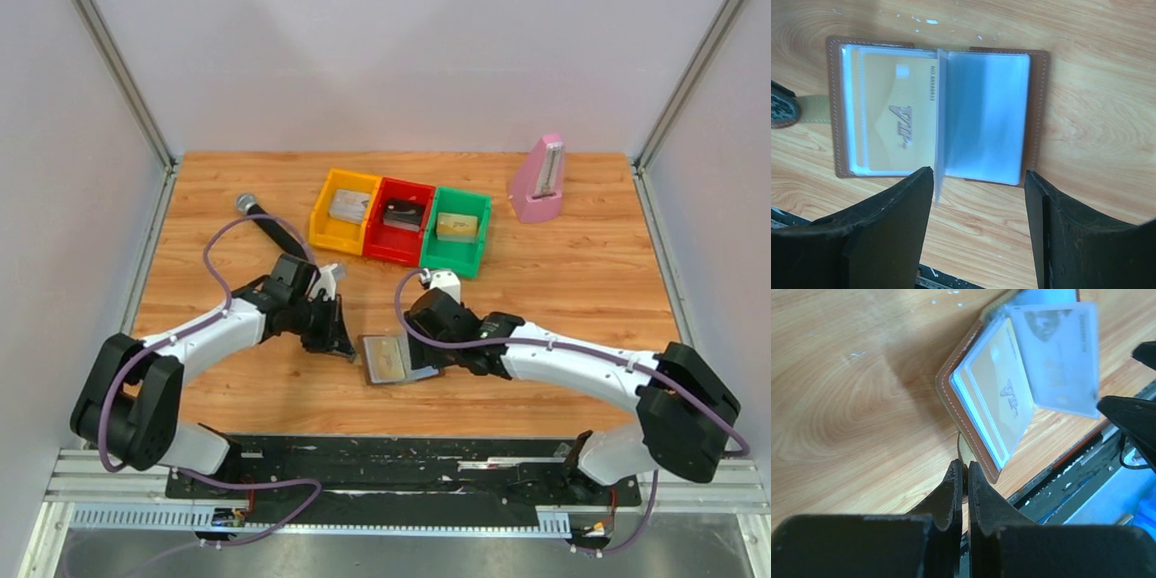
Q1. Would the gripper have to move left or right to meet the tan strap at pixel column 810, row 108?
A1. left

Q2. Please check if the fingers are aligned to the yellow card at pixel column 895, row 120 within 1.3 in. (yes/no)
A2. no

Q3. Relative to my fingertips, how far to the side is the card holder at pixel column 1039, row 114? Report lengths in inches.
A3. right 1.8 in

